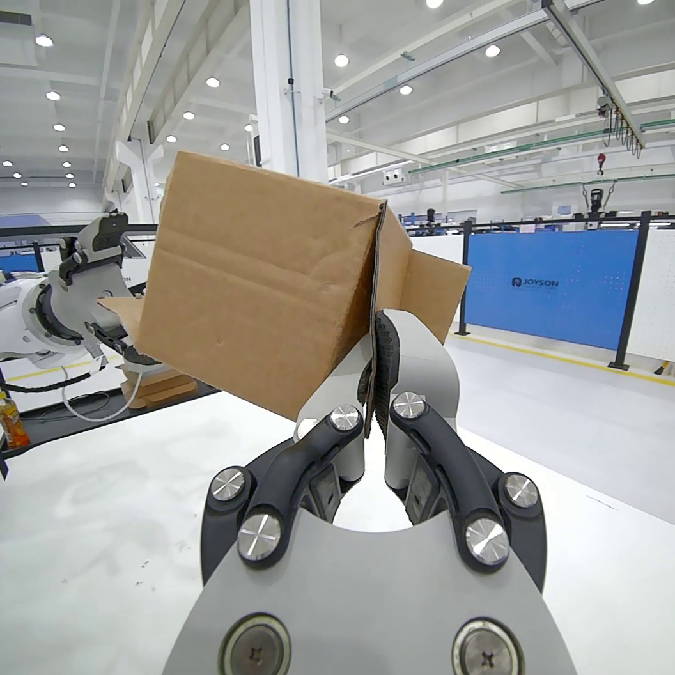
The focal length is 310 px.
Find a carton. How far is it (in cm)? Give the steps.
Position in the image: (271, 273)
Opposite edges: (240, 397), (332, 187)
Size in pixels = √((332 − 240)² + (397 − 187)²) = 229 px
Physical size ≈ 8.6 cm
Depth = focal length × physical size / size in pixels = 310 × 8.6 / 229 = 11.6 cm
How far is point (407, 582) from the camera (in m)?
0.055
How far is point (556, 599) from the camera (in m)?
0.257
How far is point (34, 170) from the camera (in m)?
4.972
